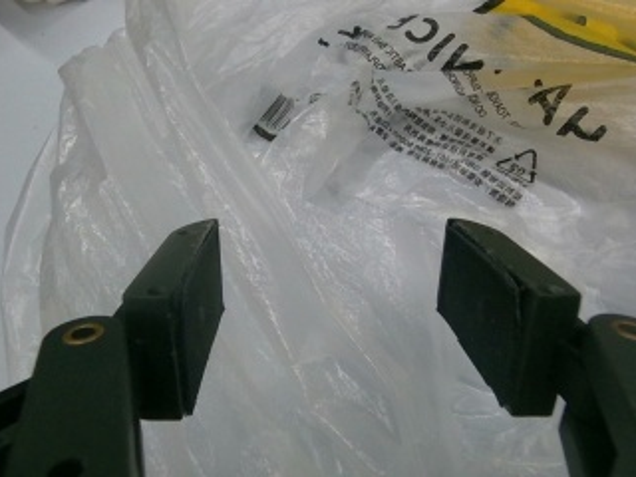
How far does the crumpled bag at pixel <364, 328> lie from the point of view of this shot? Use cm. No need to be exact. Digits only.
15
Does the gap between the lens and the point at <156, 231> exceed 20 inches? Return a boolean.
False
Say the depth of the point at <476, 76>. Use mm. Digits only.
163
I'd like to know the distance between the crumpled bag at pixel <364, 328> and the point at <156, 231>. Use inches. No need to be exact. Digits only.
4
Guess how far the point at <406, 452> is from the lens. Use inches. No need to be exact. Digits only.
5
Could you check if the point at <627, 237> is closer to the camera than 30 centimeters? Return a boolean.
True
